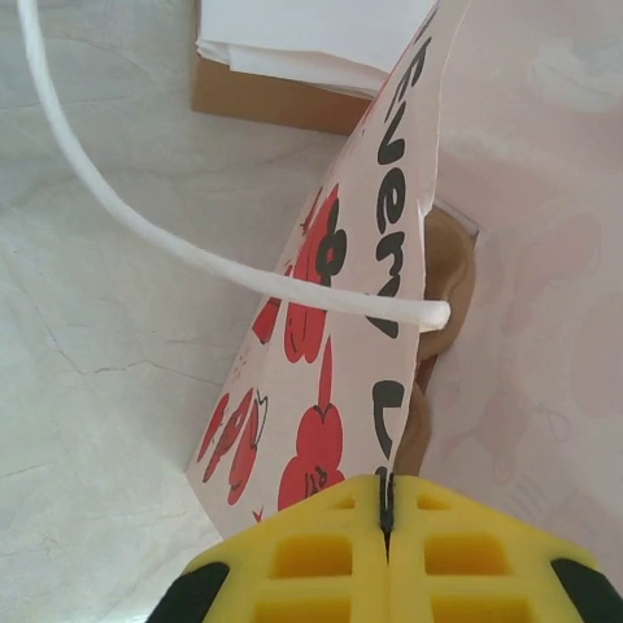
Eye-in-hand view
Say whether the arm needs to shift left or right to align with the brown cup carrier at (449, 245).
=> right
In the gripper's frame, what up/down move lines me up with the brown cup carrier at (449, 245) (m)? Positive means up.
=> -0.033
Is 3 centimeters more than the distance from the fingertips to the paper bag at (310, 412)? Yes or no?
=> no
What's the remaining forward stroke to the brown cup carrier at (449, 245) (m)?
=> 0.248
